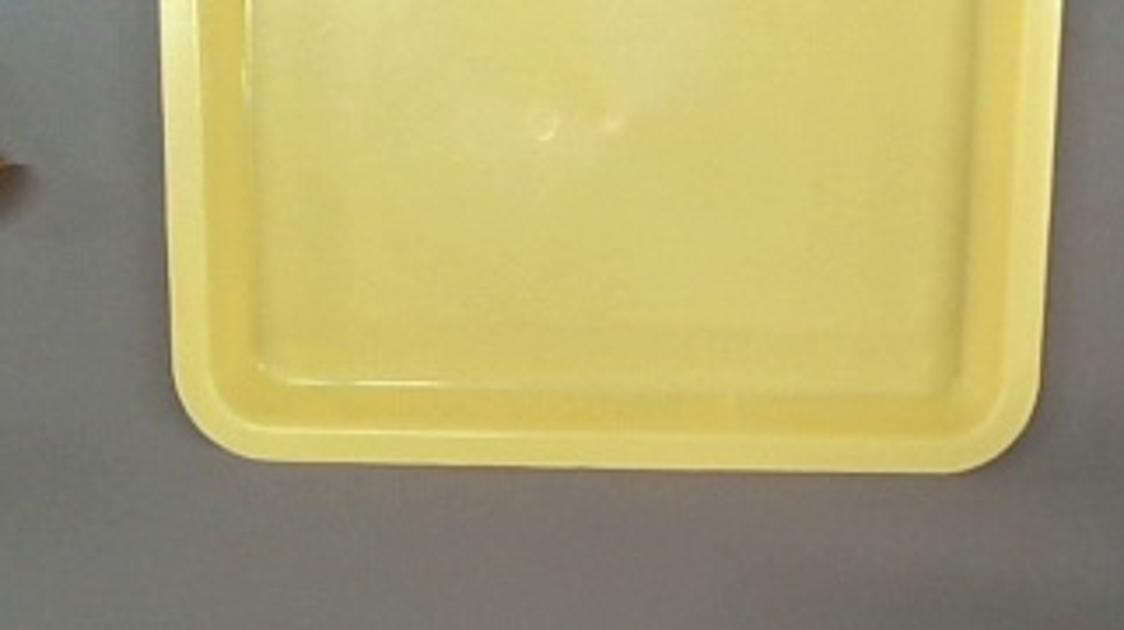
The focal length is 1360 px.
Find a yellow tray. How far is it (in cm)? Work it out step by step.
Pixel: (614, 85)
Edges: (164, 103), (1053, 119)
Span in pixels = sqrt((1053 - 164)^2 + (119 - 103)^2) = 889 px
True span ≈ 33.3 cm
Depth = focal length * true span / span in pixels = 1360 * 33.3 / 889 = 50.9 cm
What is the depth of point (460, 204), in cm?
53.8
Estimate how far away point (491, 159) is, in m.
0.536
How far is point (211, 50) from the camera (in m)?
0.511
